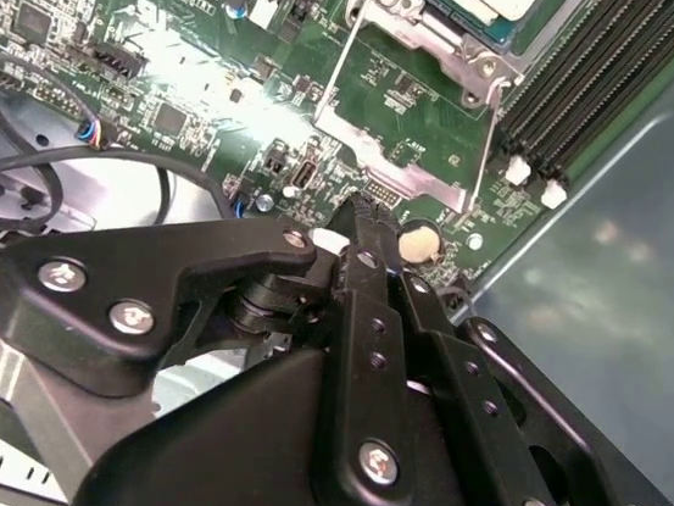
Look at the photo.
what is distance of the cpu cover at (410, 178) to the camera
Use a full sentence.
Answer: From the viewpoint of this photo, the cpu cover at (410, 178) is 21.3 centimeters away.
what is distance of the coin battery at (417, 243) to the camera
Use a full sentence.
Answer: From the viewpoint of this photo, the coin battery at (417, 243) is 22.7 centimeters away.
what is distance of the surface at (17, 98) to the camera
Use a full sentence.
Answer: From the viewpoint of this photo, the surface at (17, 98) is 20.5 centimeters away.
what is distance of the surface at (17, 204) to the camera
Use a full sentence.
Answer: From the viewpoint of this photo, the surface at (17, 204) is 23.3 centimeters away.
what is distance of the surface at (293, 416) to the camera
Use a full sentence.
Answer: From the viewpoint of this photo, the surface at (293, 416) is 7.1 centimeters away.
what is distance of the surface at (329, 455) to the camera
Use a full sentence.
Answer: From the viewpoint of this photo, the surface at (329, 455) is 6.2 centimeters away.
